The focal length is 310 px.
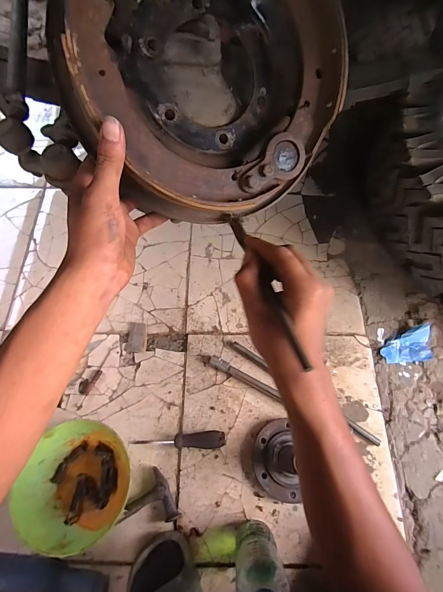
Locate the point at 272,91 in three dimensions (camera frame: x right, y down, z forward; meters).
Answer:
(0.053, -0.213, 0.327)

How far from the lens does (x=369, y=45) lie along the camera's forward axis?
0.862 metres

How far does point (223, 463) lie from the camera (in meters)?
0.579

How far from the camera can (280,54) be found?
0.316 m

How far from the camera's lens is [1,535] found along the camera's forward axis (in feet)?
1.828

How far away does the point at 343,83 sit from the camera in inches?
12.15

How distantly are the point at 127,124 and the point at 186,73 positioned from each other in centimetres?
9.7

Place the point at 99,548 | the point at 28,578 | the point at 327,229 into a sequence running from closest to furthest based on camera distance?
the point at 28,578, the point at 99,548, the point at 327,229

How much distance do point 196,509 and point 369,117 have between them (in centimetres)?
103.1

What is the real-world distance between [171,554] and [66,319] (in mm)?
467

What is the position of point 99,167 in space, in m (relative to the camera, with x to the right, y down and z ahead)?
(-0.094, -0.099, 0.242)

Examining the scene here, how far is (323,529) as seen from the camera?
11.76 inches

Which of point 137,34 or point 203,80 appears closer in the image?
point 137,34

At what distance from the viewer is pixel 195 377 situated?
2.110ft

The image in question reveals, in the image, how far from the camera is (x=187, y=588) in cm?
47.0

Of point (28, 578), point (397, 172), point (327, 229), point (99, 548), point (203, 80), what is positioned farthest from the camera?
point (327, 229)

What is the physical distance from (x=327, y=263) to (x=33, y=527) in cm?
75.6

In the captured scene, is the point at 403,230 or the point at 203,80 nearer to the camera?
the point at 203,80

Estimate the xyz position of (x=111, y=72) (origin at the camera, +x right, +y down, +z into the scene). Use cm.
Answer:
(-8.9, -18.0, 25.4)

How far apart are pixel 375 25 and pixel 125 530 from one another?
1.292 meters

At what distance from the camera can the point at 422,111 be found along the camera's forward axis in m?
0.682

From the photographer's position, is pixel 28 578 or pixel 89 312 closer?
pixel 89 312

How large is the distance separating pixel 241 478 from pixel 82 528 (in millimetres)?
277
